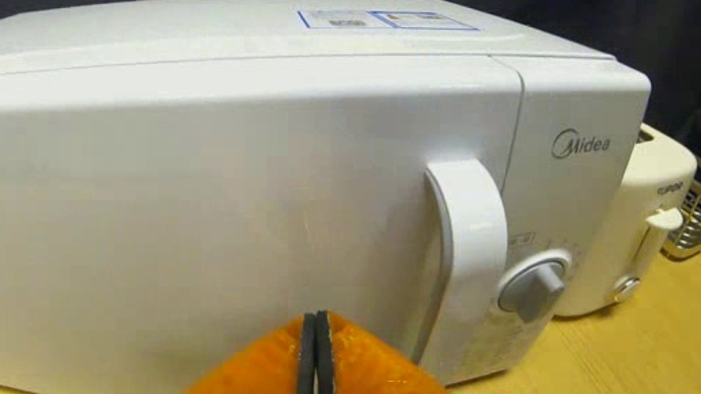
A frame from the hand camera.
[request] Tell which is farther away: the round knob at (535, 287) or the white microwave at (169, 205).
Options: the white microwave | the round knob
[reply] the round knob
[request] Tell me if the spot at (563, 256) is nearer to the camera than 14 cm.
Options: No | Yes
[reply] No
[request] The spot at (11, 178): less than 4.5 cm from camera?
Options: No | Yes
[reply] No
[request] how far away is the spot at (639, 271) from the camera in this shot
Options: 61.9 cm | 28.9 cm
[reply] 28.9 cm
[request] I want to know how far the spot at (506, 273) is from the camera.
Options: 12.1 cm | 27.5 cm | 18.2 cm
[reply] 18.2 cm
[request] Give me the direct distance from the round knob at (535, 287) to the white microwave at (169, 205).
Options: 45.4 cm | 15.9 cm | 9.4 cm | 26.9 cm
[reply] 15.9 cm
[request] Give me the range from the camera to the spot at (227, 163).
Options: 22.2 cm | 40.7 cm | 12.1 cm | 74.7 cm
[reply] 12.1 cm
